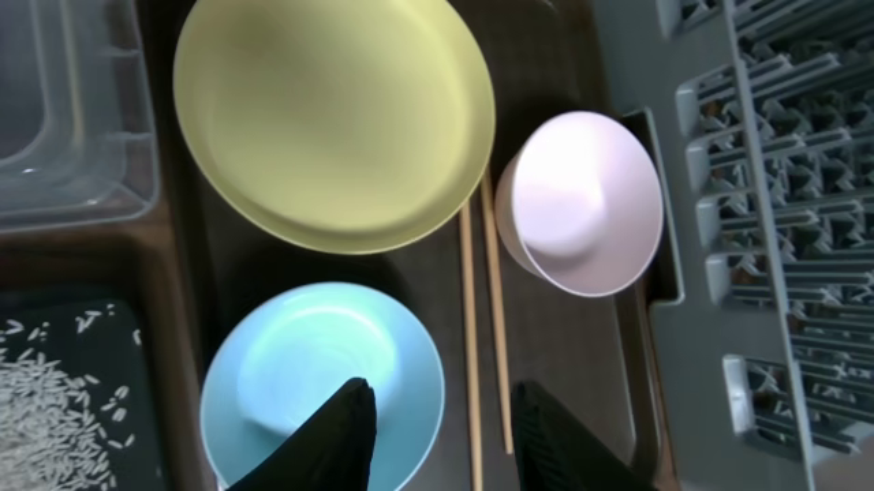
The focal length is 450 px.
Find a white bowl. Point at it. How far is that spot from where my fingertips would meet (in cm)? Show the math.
Where the fingertips would meet: at (436, 402), depth ≈ 9.5 cm
White bowl: at (578, 199), depth ≈ 33.3 cm
Forward = object depth − fingertip depth = 33.3 − 9.5 = 23.8 cm
Right of the fingertips ≈ 10.4 cm
Down from the fingertips ≈ -6.8 cm
Total distance = √(forward² + right² + down²) = √(23.8² + 10.4² + (-6.8)²) = 26.8 cm
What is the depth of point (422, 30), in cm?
29.1
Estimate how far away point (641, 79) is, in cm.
32.6
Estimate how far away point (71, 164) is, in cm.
16.4
